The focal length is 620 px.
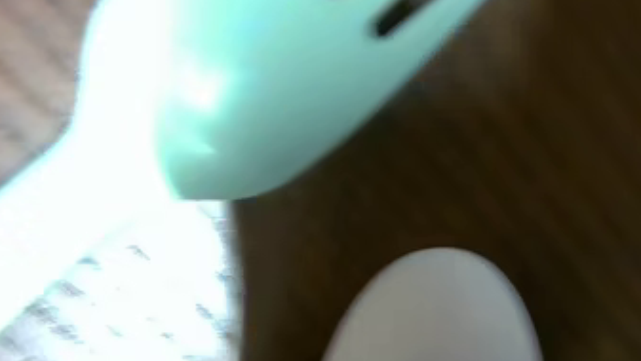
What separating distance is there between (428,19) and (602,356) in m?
0.05

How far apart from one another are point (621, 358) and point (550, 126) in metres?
0.04

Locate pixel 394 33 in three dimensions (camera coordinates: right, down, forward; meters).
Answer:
(0.009, -0.017, 0.072)

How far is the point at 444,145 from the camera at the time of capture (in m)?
0.08

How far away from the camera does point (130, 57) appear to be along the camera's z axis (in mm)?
74

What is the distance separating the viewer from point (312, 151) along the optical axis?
76mm

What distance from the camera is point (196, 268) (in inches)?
3.38

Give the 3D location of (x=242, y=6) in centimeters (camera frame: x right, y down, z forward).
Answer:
(-0.8, -1.8, 6.9)

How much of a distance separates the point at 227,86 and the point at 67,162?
0.03 m

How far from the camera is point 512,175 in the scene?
0.08 meters

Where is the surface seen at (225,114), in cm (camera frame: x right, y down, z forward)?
(-1.0, -0.7, 7.3)

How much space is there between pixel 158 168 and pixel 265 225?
0.01 m

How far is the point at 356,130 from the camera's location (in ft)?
0.26

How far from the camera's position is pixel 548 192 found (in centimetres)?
7.7

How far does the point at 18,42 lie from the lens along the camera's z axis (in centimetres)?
7.9

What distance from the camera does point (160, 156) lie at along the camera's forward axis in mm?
77

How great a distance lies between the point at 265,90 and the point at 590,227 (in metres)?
0.04
